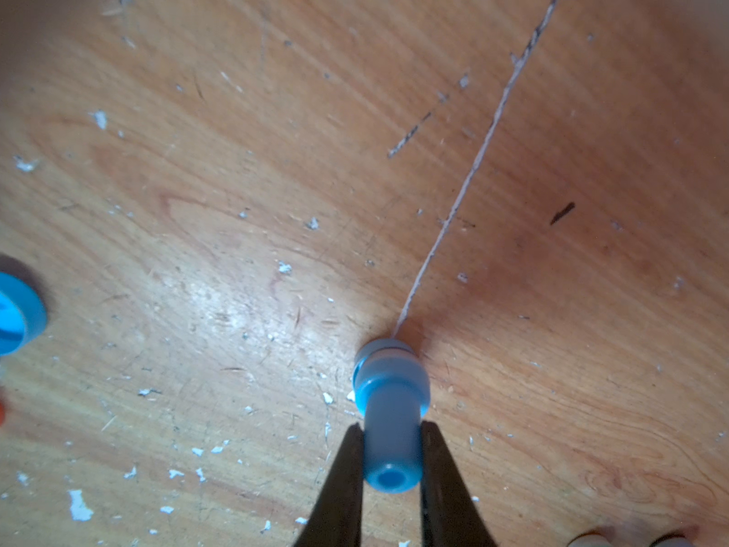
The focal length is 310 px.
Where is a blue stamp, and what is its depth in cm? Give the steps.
Pixel: (390, 378)
Opposite edges: (385, 338), (404, 491)
Span in pixels = sqrt((404 - 385)**2 + (491 - 338)**2) = 154 px
Physical span ~ 4.7 cm
Depth = focal length * physical span / span in pixels = 310 * 4.7 / 154 = 9.5 cm
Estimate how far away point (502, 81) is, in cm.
9.1
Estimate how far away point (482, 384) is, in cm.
12.8
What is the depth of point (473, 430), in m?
0.136
